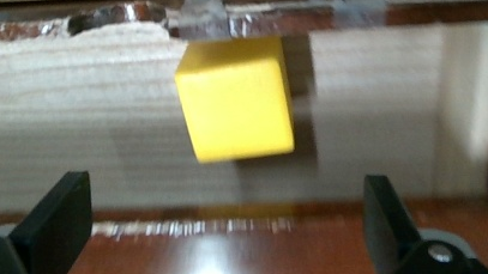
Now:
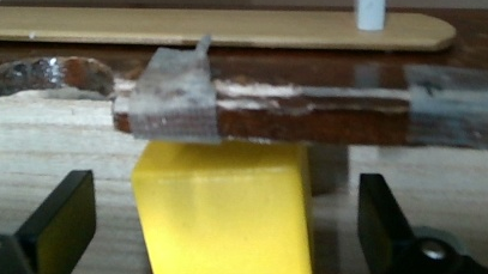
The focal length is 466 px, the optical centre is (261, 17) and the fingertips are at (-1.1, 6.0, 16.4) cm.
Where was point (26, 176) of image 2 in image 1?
[88, 103]
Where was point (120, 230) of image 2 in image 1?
[158, 137]
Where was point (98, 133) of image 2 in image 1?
[139, 66]
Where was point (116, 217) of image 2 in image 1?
[155, 127]
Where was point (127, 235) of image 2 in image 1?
[163, 140]
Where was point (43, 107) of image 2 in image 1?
[99, 50]
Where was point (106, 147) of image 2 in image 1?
[145, 77]
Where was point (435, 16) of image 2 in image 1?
out of view
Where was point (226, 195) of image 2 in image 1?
[234, 79]
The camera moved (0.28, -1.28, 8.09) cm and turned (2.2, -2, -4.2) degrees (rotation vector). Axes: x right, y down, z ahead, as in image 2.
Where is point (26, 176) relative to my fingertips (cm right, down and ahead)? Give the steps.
In image 1: (88, 103)
Lens distortion: small
Corrected for the turn = (88, 103) rotated by (-2.2, 2, 4.2) degrees = (99, 108)
Parallax in x = 99 − 26 = 73 px
Pixels from centre = 99 − 261 = -162 px
Depth = (focal length × move right − pixels from centre × move ahead) / parallax = (466 × 0.28 − (-162) × 8.09) / 73 = (130.48 − (-1310.58)) / 73 = 1441.06 / 73 = 19.7 cm
Right of the camera ≈ -10.1 cm
Down from the camera ≈ 6.8 cm
From the fingertips = (right, down, depth) − fingertips = (-10.1, 6.8, 19.7) − (-1.1, 6.0, 16.4) = (-9.0, 0.8, 3.3) cm
Between the fingers? no
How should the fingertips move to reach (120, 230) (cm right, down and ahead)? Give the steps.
In image 1: (158, 137)
Lens distortion: small
Corrected for the turn = (158, 137) rotated by (-2.2, 2, 4.2) degrees = (165, 148)
Parallax in y = 148 − 230 = -82 px
Pixels from centre = 148 − 17 = 131 px
Depth = (focal length × move down − pixels from centre × move ahead) / parallax = (466 × (-1.28) − 131 × 8.09) / (-82) = (-596.48 − 1059.79) / (-82) = -1656.27 / (-82) = 20.2 cm
Right of the camera ≈ -6.2 cm
Down from the camera ≈ 9.4 cm
From the fingertips = (right, down, depth) − fingertips = (-6.2, 9.4, 20.2) − (-1.1, 6.0, 16.4) = (-5.1, 3.4, 3.8) cm
Between the fingers? no
